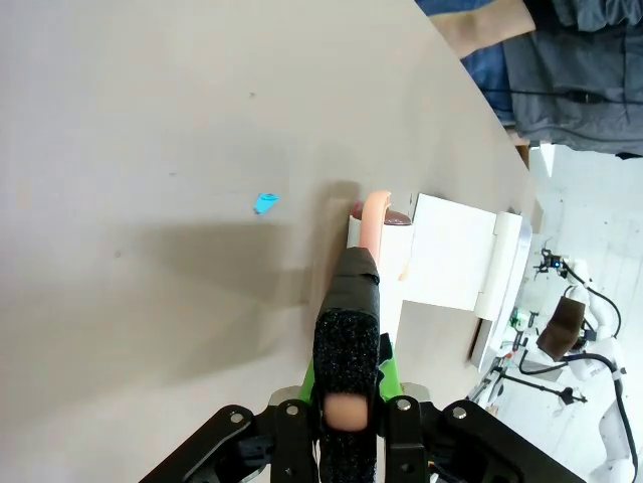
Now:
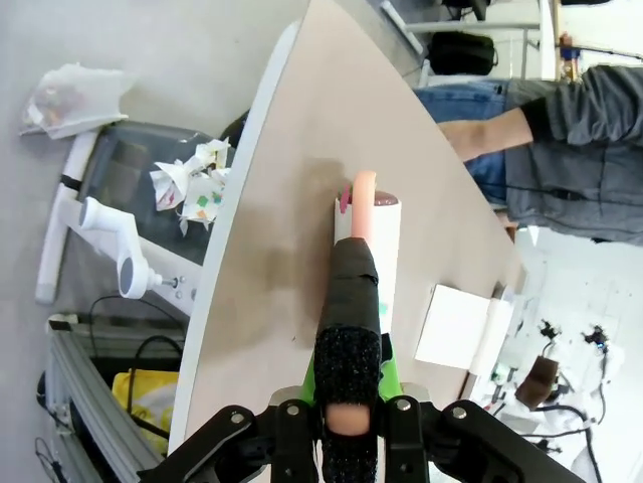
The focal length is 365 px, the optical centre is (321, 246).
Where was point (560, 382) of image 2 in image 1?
[586, 328]
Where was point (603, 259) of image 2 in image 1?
[621, 197]
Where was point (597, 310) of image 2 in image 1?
[617, 251]
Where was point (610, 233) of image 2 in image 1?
[639, 146]
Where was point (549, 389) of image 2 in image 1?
[575, 336]
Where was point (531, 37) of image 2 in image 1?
out of view
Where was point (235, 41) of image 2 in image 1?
out of view
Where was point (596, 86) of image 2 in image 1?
out of view
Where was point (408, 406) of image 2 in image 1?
on the gripper
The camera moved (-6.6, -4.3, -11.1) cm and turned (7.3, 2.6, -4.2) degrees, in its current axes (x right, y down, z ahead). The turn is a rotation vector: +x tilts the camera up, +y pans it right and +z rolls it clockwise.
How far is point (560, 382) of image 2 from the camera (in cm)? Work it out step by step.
Same point in image 1: (586, 328)
Lens distortion: too large to triangulate
Estimated depth ≈ 95.4 cm
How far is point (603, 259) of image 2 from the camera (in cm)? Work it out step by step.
Same point in image 1: (621, 197)
Lens distortion: too large to triangulate
Estimated depth ≈ 322.9 cm
